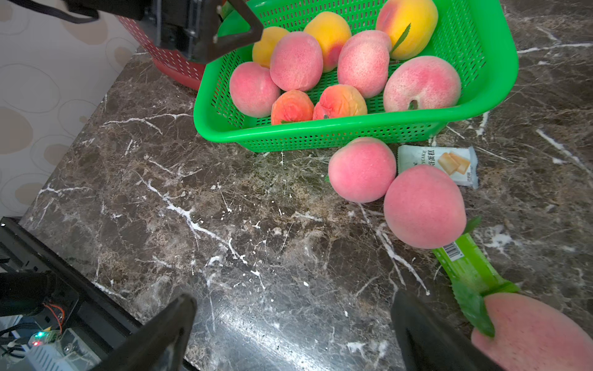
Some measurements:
- the green wrapper located at <465, 263> lateral offset relative to the gripper: Right: 0.177 meters.
- jaw tips to the leaf located at <473, 307> forward along the gripper's pointing direction: 0.062 meters.
- end effector lateral offset to the leaf located at <473, 307>: Right: 0.163 meters.
- Wrist-cam up/down from the gripper's centerline toward the leaf located at <473, 307>: Down.
- axial distance tip to the green wrapper located at <465, 263>: 0.099 meters.
